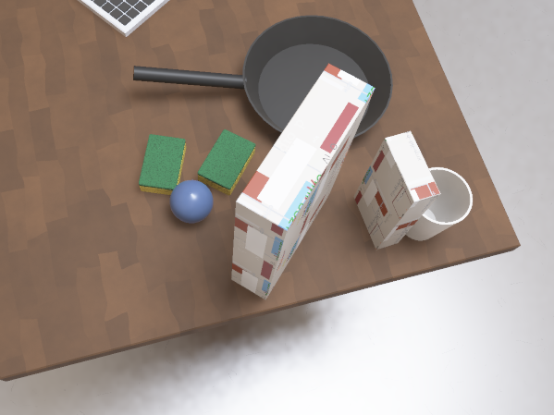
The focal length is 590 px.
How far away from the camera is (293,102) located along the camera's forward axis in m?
0.967

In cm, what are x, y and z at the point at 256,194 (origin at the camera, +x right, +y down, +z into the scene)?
(-2.0, -1.3, 58.2)

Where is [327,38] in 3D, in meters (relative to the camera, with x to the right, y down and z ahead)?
(0.086, -0.287, 1.006)

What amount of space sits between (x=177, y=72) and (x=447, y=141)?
44.5 centimetres

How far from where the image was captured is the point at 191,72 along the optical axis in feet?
2.975

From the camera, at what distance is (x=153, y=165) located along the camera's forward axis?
0.879 meters

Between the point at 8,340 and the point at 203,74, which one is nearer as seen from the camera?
the point at 8,340

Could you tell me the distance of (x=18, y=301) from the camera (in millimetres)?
816

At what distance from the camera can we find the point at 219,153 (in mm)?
894

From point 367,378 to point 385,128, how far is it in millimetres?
876

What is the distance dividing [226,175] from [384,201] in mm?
237

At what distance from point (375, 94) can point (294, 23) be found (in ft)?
0.590

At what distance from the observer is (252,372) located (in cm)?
159.0

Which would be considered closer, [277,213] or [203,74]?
[277,213]

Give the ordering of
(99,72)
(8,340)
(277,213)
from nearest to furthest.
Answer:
(277,213)
(8,340)
(99,72)

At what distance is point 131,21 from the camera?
0.987 m

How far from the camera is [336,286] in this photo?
86.3cm
